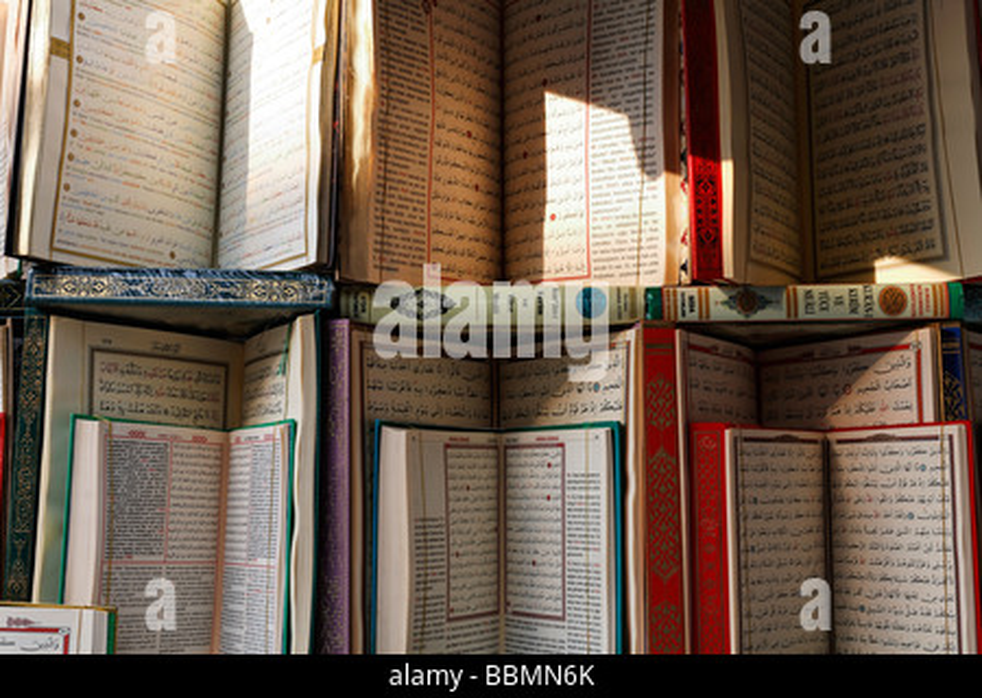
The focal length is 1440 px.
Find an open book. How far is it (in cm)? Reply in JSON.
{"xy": [498, 542], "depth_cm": 110.3}
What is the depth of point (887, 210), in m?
1.12
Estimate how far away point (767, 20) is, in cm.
114.7
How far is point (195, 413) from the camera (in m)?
1.11
